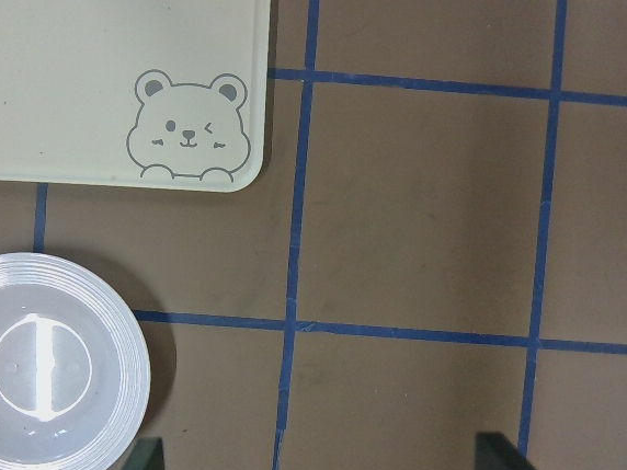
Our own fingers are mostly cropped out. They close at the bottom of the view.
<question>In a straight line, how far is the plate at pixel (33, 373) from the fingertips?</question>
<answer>41.4 cm</answer>
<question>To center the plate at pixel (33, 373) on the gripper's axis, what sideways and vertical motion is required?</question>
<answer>left 24.9 cm / down 7.8 cm</answer>
